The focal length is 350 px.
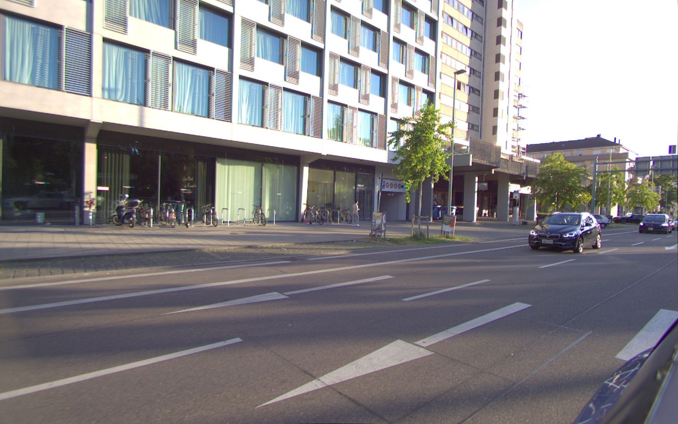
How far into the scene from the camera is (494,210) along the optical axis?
155 ft

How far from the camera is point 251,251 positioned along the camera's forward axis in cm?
1144

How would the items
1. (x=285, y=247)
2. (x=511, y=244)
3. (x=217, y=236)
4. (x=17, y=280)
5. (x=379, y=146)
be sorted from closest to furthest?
(x=17, y=280)
(x=285, y=247)
(x=217, y=236)
(x=511, y=244)
(x=379, y=146)

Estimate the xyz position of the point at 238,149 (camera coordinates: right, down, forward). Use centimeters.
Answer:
(-554, -325, 2015)

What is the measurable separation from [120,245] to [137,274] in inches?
149

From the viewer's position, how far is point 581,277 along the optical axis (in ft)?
26.5

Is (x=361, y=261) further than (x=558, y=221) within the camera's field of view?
No

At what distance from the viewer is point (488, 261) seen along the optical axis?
10.4 metres

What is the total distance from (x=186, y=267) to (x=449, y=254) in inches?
330

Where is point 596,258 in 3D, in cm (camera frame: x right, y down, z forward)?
(871, 160, 1167)

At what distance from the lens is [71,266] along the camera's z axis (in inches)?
320

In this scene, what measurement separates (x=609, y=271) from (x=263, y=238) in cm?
1103

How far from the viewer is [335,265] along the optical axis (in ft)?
31.3

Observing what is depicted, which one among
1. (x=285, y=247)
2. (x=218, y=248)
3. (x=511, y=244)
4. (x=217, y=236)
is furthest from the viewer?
(x=511, y=244)

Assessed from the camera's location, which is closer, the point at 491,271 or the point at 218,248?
the point at 491,271

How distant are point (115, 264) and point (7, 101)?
862cm

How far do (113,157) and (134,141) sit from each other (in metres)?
44.1

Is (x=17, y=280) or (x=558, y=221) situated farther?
(x=558, y=221)

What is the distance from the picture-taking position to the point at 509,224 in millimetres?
30872

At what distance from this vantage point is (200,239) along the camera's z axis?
42.0ft

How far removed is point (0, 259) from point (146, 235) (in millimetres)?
4829

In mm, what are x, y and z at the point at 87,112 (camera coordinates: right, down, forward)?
(-9678, -3592, 13709)

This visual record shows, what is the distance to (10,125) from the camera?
45.9 ft
